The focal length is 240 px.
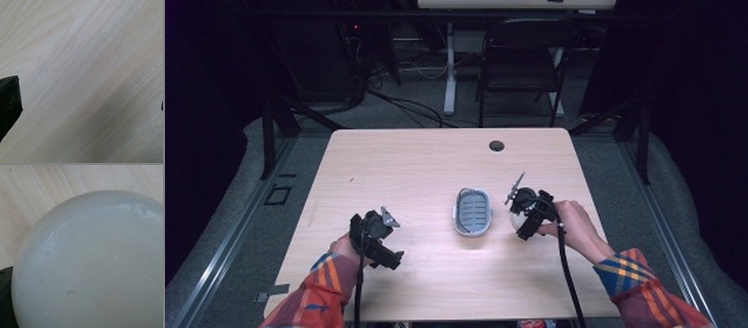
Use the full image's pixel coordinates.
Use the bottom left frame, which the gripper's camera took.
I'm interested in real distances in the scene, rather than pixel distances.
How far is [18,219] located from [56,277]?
0.089 m

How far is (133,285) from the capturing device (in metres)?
0.071

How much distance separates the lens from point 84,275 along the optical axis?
71mm

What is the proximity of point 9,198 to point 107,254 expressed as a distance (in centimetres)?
9.9

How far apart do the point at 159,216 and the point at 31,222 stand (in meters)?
0.098

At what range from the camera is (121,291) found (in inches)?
2.82

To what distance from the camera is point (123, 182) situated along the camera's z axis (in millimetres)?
163

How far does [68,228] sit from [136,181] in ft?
0.361

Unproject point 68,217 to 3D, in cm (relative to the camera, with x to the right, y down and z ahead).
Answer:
(-0.4, -0.8, 7.0)

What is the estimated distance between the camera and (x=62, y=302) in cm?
7.3

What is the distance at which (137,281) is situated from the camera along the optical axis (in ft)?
0.234

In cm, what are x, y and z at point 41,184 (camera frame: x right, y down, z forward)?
(-2.5, -3.8, 15.2)

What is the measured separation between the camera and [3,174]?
14.8 centimetres

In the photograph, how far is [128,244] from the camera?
0.070 m

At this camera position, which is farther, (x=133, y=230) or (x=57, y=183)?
(x=57, y=183)

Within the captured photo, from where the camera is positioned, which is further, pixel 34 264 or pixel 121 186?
pixel 121 186
